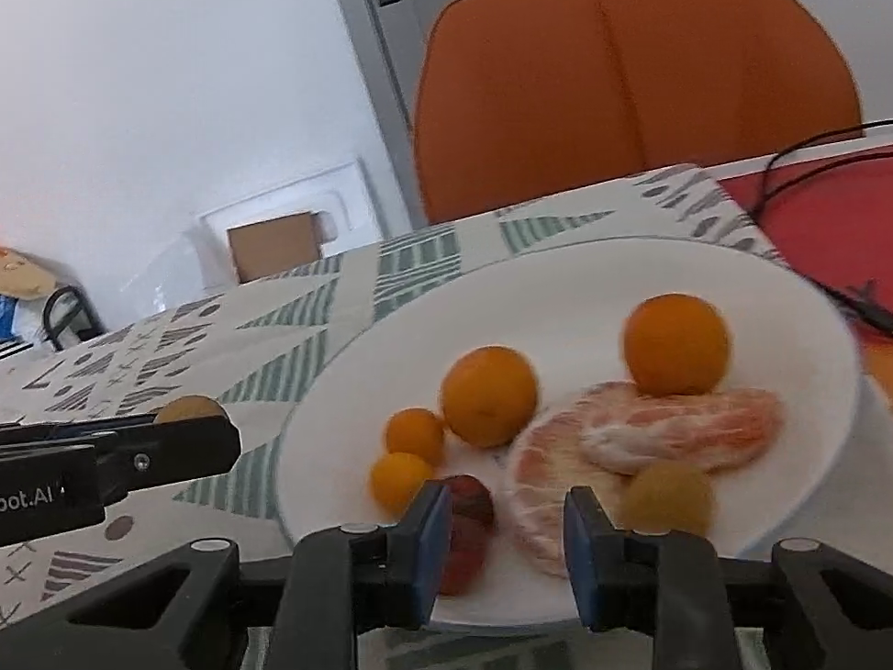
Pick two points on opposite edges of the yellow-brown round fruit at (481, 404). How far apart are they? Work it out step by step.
Actual span ≈ 3.7 cm
Endpoints: (457, 434), (521, 356)
Apparent span = √((521 - 457)² + (434 - 356)²) = 101 px
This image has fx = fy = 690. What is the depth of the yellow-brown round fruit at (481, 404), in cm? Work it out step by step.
Distance = focal length · actual span / apparent span = 690 · 3.7 / 101 = 25.3 cm
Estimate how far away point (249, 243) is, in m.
1.667
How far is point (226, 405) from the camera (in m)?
0.351
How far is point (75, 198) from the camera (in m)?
1.601
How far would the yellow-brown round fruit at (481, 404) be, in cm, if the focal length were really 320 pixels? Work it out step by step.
Distance = focal length · actual span / apparent span = 320 · 3.7 / 101 = 11.7 cm
